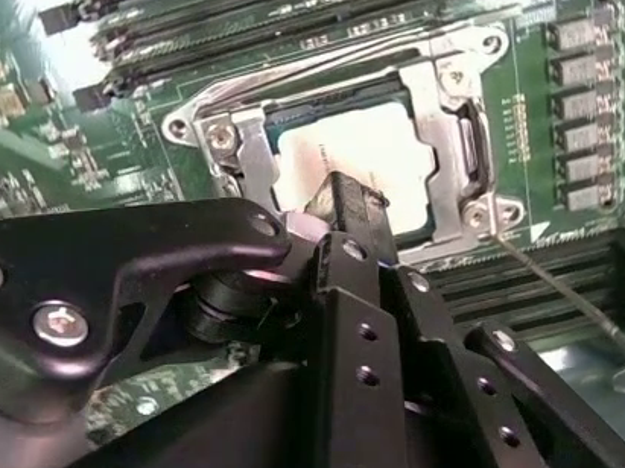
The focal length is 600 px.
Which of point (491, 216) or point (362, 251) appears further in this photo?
point (491, 216)

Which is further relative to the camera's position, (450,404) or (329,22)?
(329,22)

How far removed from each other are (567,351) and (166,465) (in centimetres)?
20.4

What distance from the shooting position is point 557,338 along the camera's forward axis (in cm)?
22.7

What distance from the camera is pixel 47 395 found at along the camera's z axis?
0.213 feet

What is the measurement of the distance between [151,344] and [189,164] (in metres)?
0.098

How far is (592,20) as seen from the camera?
0.546 ft

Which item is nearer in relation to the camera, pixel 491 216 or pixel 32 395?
pixel 32 395

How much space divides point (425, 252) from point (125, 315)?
0.428 feet

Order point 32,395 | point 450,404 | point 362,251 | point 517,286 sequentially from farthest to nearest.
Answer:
point 517,286, point 362,251, point 450,404, point 32,395

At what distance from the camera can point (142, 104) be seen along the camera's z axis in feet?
0.588

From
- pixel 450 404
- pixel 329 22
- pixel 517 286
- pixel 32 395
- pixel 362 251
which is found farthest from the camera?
pixel 517 286

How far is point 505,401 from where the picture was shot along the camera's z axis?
0.094 m

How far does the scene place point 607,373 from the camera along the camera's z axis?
0.723 feet

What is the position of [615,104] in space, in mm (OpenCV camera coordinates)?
(93, -40, 185)

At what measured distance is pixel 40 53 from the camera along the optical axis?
0.561 ft

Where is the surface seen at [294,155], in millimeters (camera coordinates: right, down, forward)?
(-5, -23, 181)

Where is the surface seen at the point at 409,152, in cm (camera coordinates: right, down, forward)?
(2.9, -2.4, 18.2)

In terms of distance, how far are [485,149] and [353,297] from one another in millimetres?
100

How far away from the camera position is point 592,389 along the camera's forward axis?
0.217 meters

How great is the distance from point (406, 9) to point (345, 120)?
0.035 metres

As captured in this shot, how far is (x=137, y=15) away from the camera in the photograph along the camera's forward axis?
0.540 feet
